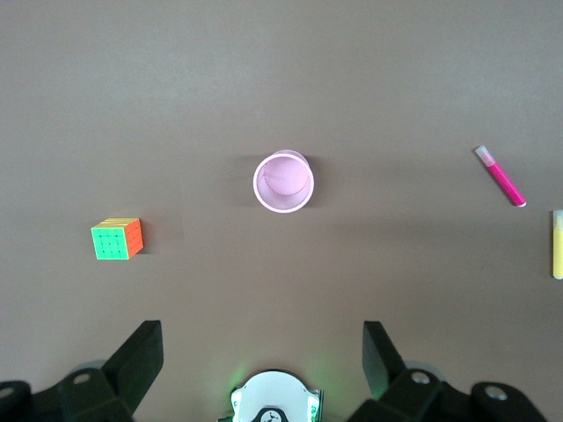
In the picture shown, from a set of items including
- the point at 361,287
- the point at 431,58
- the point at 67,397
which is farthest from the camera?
the point at 361,287

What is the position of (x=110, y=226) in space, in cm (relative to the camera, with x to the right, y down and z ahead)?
(-30.3, 2.1, 59.3)

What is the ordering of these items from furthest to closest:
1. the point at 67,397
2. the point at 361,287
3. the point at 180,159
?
1. the point at 361,287
2. the point at 180,159
3. the point at 67,397

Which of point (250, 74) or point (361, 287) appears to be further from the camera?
point (361, 287)

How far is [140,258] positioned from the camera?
659 millimetres

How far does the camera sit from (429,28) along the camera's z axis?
0.526m

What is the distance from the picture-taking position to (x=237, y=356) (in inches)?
27.75

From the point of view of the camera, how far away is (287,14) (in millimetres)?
532

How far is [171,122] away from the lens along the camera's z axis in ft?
1.925

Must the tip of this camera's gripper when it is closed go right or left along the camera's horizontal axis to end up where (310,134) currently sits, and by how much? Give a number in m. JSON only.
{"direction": "right", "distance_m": 0.056}

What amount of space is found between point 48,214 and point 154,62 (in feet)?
1.158

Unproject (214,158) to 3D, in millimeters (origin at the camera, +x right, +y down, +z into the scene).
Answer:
(-122, -98, 599)

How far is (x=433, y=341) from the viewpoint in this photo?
2.195ft

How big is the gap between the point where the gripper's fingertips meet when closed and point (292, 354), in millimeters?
578

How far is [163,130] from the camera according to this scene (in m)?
0.591

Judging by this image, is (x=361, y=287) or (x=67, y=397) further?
(x=361, y=287)

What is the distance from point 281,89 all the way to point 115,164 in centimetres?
32.5

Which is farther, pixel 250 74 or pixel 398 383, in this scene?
pixel 250 74

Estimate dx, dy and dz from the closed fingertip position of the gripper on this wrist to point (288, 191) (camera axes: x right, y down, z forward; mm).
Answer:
(19, -103, 436)

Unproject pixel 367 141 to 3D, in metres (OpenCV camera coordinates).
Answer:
(0.141, -0.124, 0.576)

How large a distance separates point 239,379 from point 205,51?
639 millimetres

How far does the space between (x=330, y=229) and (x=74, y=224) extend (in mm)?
485

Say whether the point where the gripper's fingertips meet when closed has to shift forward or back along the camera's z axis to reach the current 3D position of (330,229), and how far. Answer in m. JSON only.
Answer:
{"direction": "forward", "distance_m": 0.456}

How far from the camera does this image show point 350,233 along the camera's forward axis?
620 mm

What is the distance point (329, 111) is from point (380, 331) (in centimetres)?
48.4

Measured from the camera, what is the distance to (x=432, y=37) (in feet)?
1.733

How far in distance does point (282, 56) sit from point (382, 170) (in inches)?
9.85
